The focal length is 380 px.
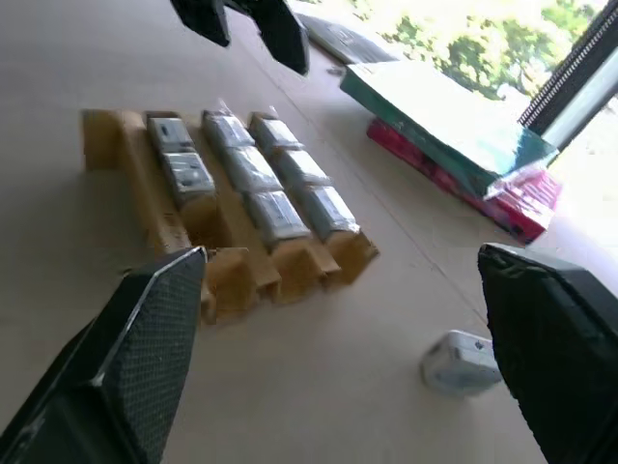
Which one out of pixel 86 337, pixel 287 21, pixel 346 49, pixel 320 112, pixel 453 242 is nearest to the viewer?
pixel 86 337

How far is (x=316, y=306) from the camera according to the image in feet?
0.89

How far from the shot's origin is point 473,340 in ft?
0.79

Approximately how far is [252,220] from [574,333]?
0.21 metres

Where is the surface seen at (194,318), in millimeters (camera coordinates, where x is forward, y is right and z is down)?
(94, -27, 22)

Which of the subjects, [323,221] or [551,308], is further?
[323,221]

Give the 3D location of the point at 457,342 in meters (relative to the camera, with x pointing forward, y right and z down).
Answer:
(0.238, 0.096, 0.071)

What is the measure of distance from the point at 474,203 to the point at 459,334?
24.1cm

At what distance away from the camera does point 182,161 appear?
264mm

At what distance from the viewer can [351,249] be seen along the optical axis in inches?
10.84

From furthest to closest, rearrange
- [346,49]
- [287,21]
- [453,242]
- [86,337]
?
1. [346,49]
2. [453,242]
3. [287,21]
4. [86,337]

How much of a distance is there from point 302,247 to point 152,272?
18.1 cm

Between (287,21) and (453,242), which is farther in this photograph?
(453,242)

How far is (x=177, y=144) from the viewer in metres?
0.28

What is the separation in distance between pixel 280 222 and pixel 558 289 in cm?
19.4

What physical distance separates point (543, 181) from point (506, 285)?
1.540 ft

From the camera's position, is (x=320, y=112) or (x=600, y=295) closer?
(x=600, y=295)

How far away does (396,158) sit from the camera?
0.48 metres

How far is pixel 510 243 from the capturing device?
1.395ft

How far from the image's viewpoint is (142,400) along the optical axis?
0.06 meters

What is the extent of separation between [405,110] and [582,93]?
526mm

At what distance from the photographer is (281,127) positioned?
0.34 metres

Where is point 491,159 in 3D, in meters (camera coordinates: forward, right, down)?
(0.409, 0.200, -0.075)
